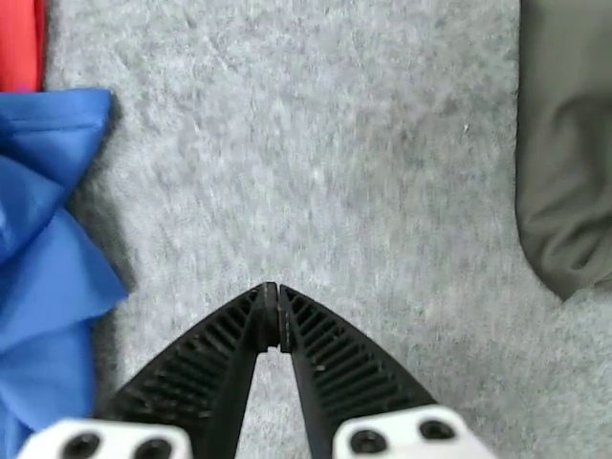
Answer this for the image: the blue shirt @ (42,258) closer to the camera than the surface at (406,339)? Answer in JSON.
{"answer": true}
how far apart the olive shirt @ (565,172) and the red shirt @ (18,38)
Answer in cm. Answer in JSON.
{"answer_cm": 27.6}
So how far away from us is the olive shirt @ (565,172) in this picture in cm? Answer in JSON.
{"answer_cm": 21.7}
